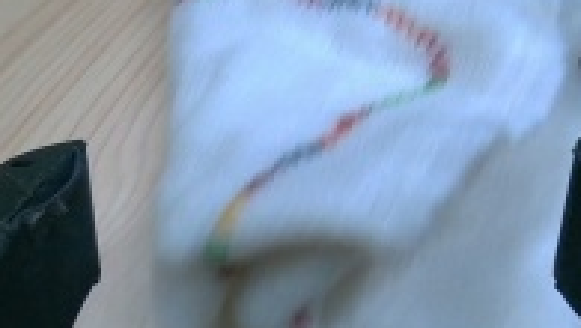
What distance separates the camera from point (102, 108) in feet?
0.65

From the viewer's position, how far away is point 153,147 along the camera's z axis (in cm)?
18.9

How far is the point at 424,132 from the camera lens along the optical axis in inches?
4.34

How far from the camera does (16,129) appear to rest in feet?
0.64

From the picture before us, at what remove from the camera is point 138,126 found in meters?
0.19

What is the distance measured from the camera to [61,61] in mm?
210

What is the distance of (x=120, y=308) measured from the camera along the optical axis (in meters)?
0.16
